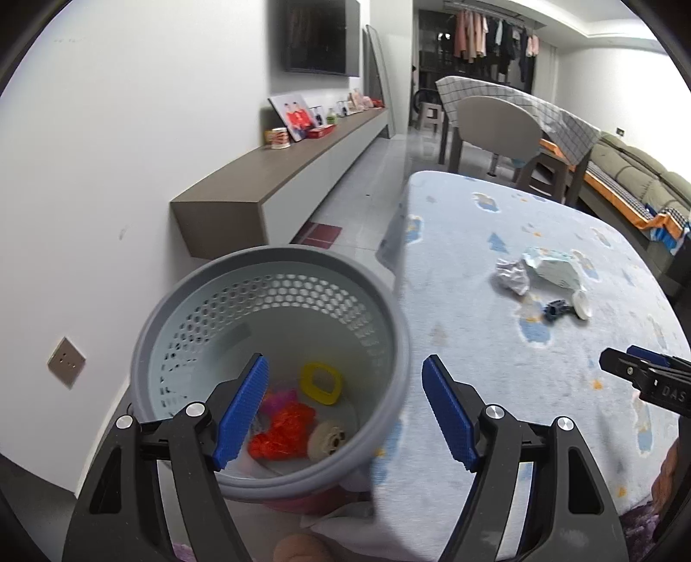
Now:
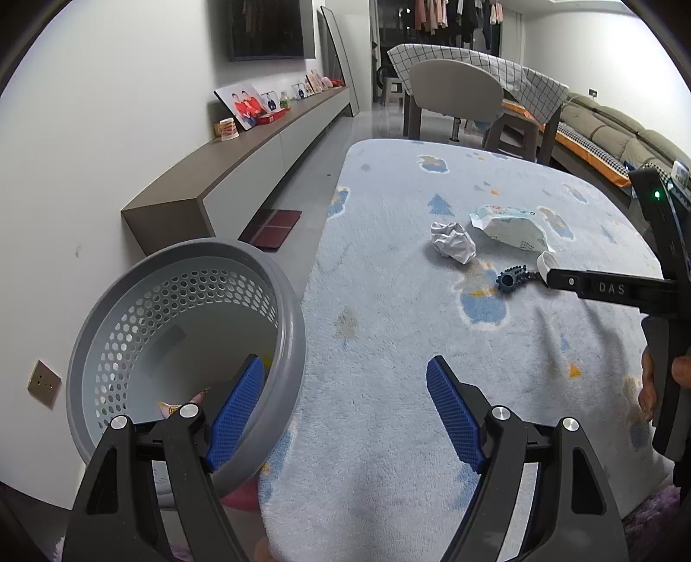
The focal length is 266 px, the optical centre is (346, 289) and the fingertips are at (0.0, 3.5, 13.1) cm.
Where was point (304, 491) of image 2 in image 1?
[415, 470]
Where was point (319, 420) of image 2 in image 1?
[425, 410]
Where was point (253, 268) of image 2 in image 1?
[352, 278]
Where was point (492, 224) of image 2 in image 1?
[542, 264]
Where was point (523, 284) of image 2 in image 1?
[562, 315]
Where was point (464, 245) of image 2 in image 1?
[522, 280]
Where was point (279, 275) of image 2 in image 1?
[386, 289]
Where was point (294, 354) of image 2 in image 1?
[409, 356]
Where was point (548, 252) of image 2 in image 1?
[581, 291]
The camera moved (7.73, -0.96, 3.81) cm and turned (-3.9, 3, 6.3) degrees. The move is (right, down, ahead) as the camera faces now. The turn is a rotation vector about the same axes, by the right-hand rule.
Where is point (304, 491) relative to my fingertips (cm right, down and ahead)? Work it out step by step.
Same point in image 1: (415, 470)
Lens distortion: too large to triangulate
Estimated depth ~ 12.2 cm
Right of the camera ~ -2.4 cm
Down from the camera ~ 11.9 cm
Offset = (right, down, depth) - fingertips = (-2.4, 11.9, 12.2) - (0.0, 3.5, 13.1) = (-2.4, 8.4, -0.9) cm
Between the fingers? no
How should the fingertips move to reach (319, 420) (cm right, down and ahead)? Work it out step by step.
Same point in image 1: (425, 410)
Lens distortion: too large to triangulate
Estimated depth ~ 15.4 cm
Right of the camera ~ -1.7 cm
Down from the camera ~ 8.3 cm
Offset = (right, down, depth) - fingertips = (-1.7, 8.3, 15.4) - (0.0, 3.5, 13.1) = (-1.7, 4.8, 2.3) cm
Between the fingers? no
